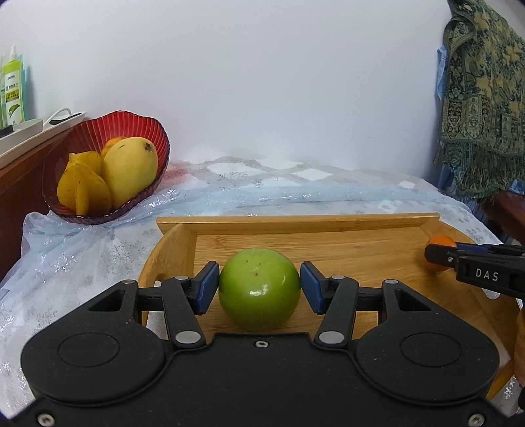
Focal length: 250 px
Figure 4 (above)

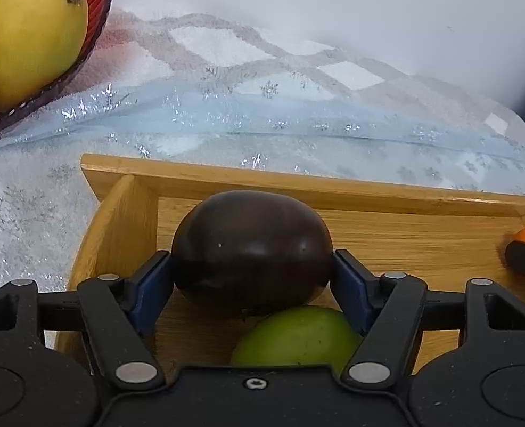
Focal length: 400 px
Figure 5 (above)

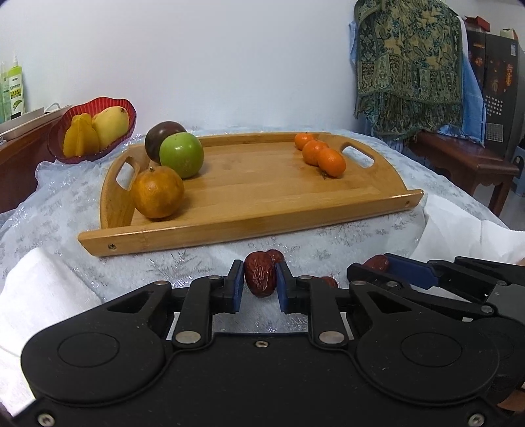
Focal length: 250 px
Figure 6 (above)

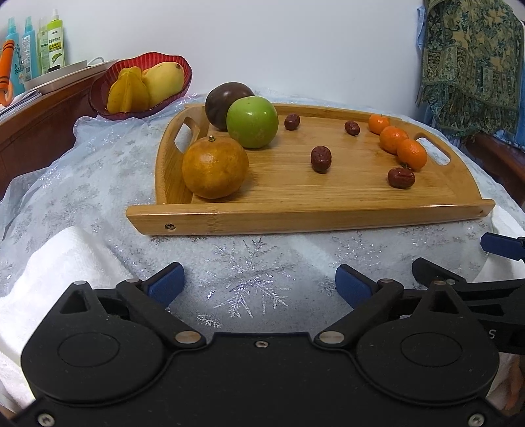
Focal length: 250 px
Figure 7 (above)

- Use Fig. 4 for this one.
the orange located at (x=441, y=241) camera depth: 8.0 inches.
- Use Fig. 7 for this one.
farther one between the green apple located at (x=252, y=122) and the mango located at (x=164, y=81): The mango.
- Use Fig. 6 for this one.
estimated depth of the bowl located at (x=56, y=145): 14.9 inches.
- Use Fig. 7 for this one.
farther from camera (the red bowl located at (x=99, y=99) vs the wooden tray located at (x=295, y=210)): The red bowl.
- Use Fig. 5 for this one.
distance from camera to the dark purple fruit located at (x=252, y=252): 5.0 inches.
